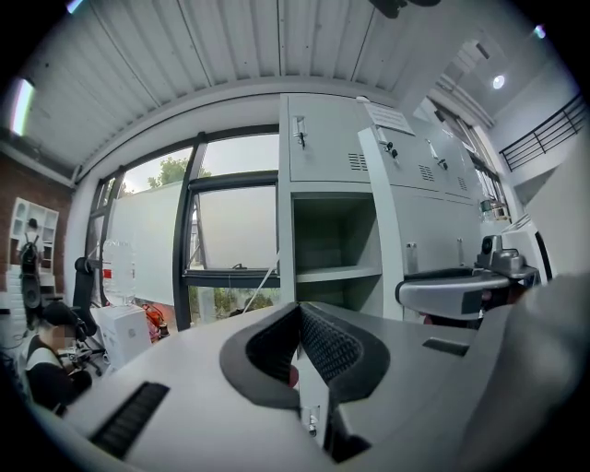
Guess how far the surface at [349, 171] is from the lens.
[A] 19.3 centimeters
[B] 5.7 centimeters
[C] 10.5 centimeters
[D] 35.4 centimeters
D
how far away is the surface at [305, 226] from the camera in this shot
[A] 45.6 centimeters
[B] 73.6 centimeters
B
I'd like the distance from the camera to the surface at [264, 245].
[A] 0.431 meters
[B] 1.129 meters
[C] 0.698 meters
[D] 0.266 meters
B
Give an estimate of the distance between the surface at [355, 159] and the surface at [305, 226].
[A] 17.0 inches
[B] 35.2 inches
A
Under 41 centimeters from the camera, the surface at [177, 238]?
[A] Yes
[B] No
B
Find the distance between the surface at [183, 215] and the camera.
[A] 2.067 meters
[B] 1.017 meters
B
